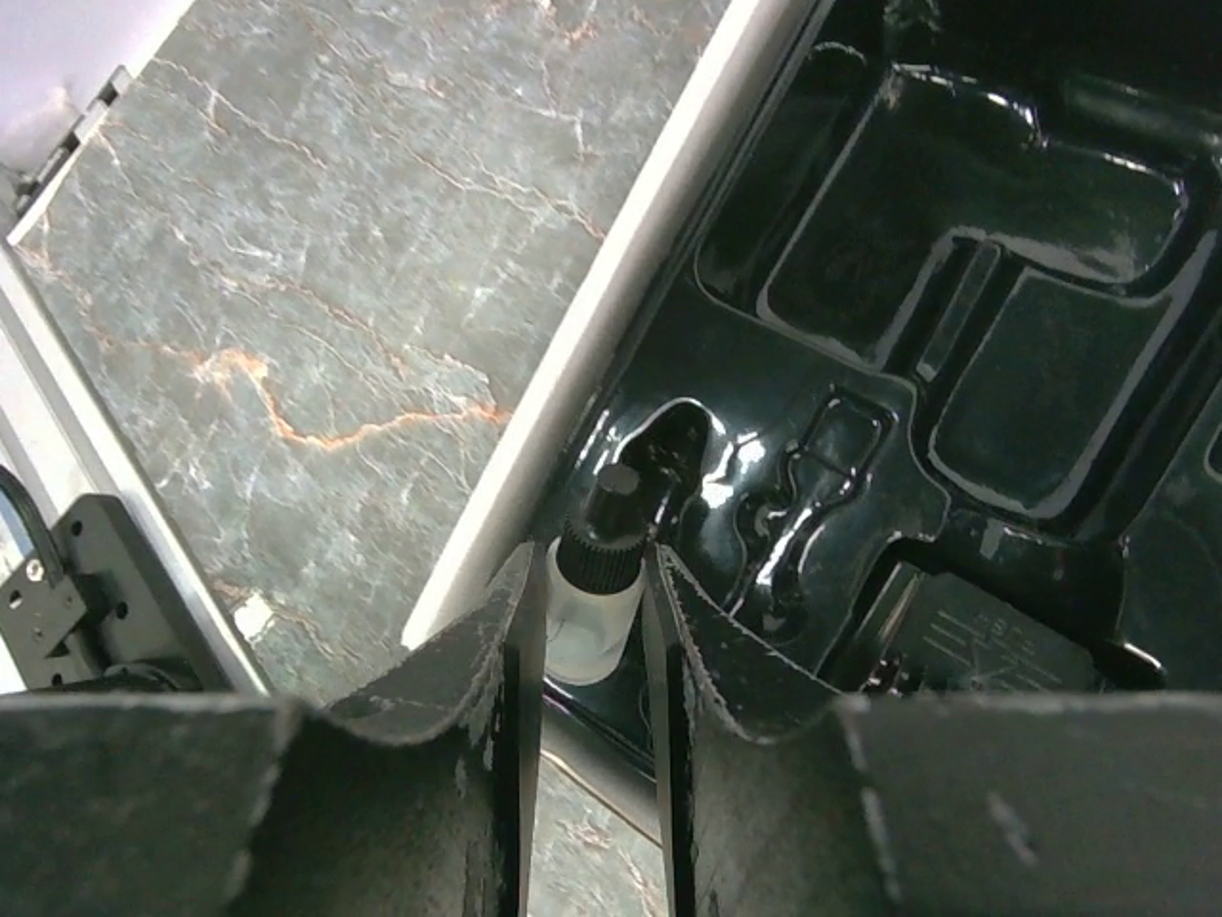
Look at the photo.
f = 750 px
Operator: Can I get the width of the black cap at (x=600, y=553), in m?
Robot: 0.015 m, roughly.
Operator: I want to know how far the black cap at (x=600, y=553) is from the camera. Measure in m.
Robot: 0.136 m or so.
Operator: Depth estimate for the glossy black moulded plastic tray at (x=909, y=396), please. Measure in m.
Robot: Roughly 0.152 m.
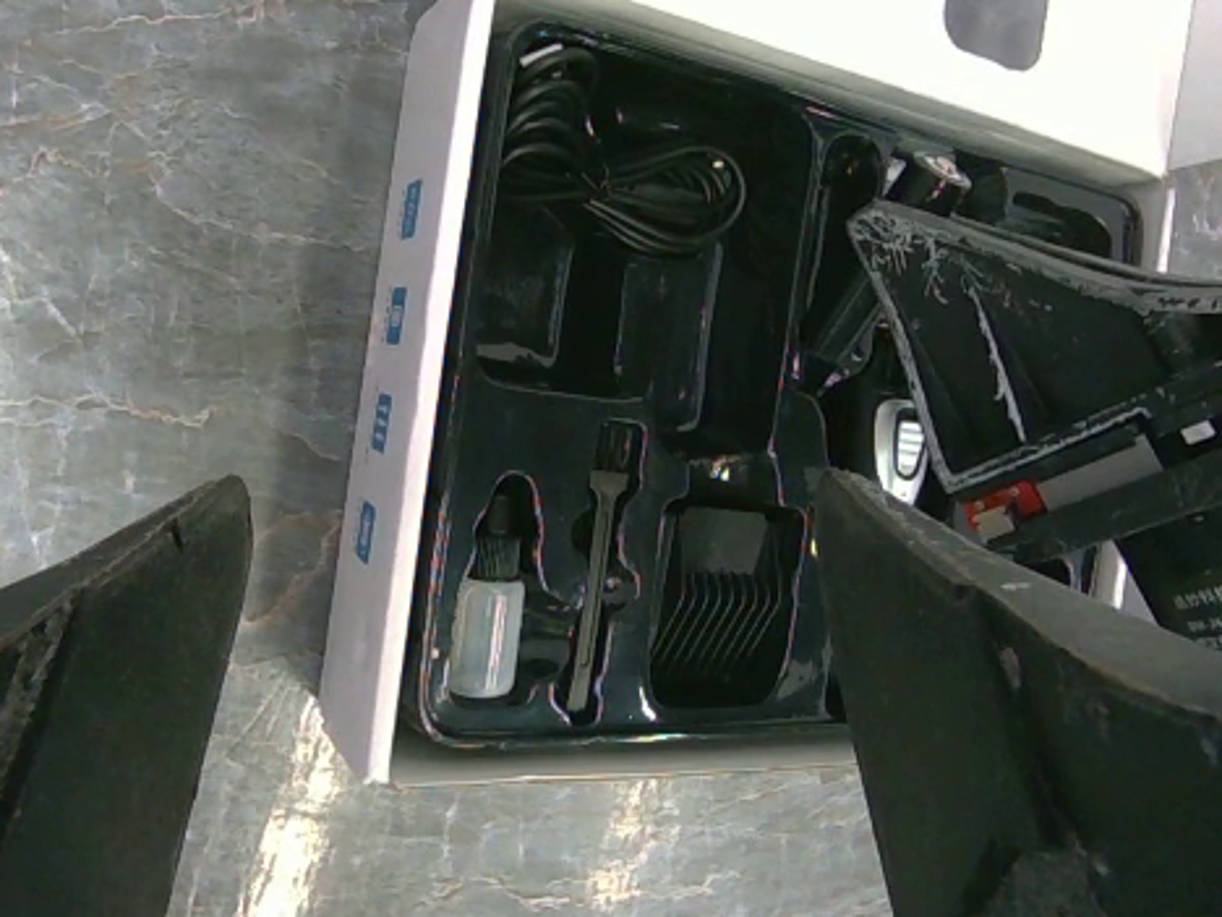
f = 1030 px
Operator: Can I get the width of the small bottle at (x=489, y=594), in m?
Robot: 0.018 m, roughly.
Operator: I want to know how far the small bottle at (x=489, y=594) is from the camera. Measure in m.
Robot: 0.272 m or so.
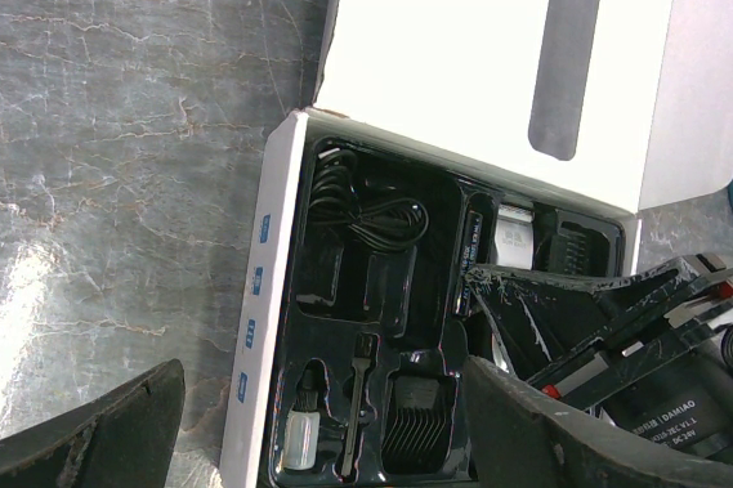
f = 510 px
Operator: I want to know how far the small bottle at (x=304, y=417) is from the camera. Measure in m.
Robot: 0.273 m or so.
